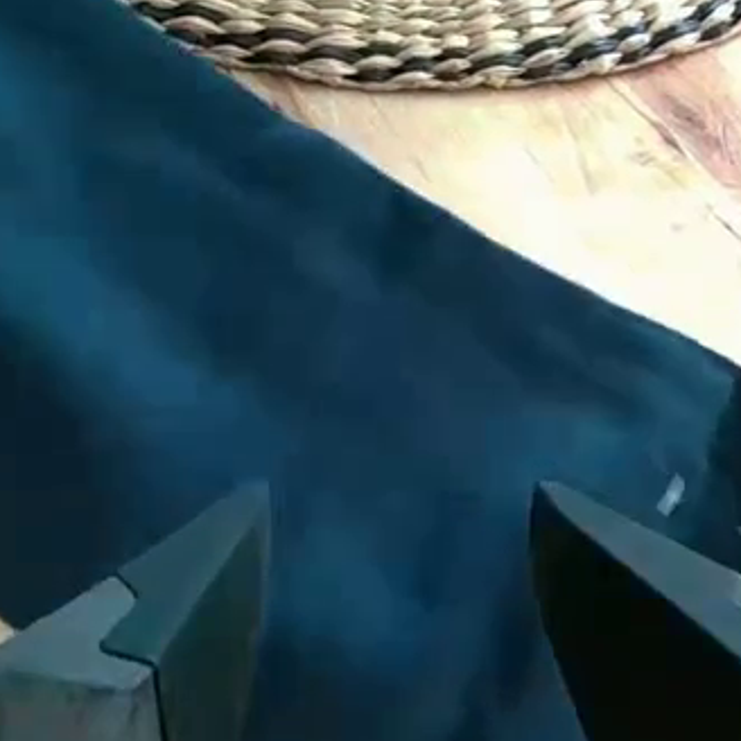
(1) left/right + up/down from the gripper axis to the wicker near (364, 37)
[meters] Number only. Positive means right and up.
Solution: -0.003, 0.076
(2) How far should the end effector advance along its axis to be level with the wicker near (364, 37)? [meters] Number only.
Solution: 0.122
